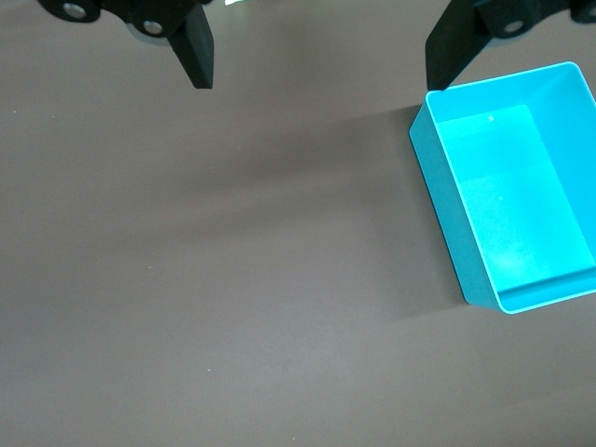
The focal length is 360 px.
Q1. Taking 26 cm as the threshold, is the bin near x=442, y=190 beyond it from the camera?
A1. yep

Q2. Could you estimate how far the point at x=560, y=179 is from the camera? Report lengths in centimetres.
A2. 59.3 cm

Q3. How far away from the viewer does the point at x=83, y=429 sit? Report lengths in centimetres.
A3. 49.2 cm

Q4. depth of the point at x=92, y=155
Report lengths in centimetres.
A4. 58.2 cm

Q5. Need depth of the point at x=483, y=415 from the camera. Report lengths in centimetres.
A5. 51.1 cm

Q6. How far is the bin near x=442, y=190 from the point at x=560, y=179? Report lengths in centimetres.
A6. 23.2 cm

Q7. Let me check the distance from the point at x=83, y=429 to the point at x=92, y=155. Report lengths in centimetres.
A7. 40.4 cm

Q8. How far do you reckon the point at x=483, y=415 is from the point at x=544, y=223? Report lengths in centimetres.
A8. 31.1 cm

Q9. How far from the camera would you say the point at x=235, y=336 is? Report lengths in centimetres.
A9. 52.5 cm

